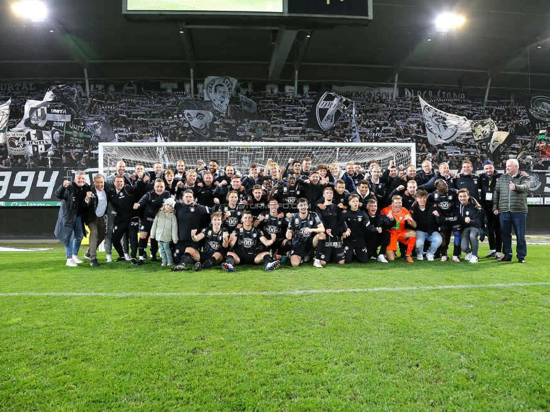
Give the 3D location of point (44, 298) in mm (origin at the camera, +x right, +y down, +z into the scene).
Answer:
(-2708, 1093, 4082)

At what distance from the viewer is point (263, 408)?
1.94 meters

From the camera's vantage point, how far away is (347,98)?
1815 centimetres

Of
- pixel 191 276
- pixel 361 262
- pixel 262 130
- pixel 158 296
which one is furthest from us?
pixel 262 130

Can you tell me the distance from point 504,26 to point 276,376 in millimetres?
17226

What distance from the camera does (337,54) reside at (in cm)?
1617

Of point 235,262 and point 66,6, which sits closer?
point 235,262

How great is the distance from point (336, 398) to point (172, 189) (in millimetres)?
5954

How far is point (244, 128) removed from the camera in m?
17.3

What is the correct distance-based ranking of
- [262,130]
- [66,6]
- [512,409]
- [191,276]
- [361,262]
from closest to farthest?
1. [512,409]
2. [191,276]
3. [361,262]
4. [66,6]
5. [262,130]

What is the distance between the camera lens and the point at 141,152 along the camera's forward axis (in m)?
10.7

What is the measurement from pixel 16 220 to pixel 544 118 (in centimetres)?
2577

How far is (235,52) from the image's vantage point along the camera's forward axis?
52.6 feet

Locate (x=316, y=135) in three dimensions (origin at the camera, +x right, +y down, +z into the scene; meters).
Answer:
(2.03, -3.49, 17.30)

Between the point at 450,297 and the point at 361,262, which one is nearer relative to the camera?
the point at 450,297

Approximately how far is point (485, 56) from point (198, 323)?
62.0 feet

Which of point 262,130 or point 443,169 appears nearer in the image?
point 443,169

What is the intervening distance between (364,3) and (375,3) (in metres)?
7.22

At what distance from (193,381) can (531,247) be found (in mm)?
10452

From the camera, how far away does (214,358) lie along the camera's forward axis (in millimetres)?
2533

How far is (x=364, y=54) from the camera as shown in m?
16.2

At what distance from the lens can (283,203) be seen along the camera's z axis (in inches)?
275

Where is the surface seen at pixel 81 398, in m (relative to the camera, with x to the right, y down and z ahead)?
(-1.13, 1.12, 2.02)
